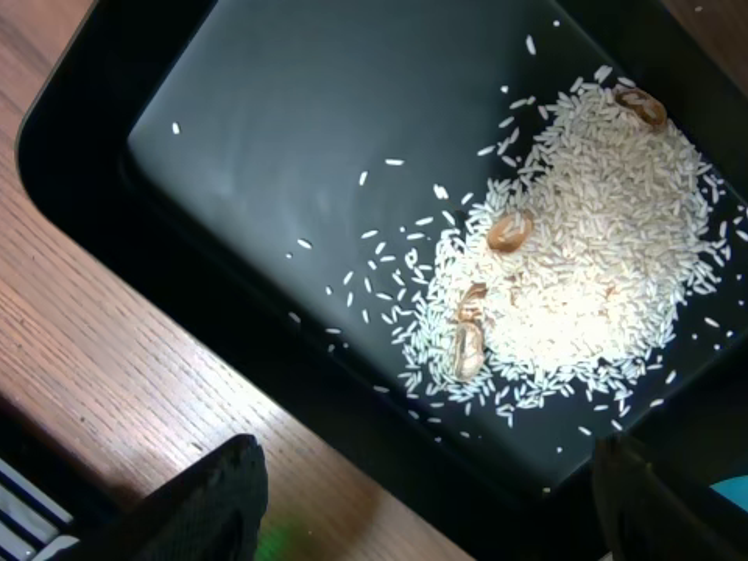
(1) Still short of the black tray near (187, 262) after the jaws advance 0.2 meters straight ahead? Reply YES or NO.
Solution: NO
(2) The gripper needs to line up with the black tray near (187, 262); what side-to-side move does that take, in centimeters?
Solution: Should be 9.9 centimeters to the left.
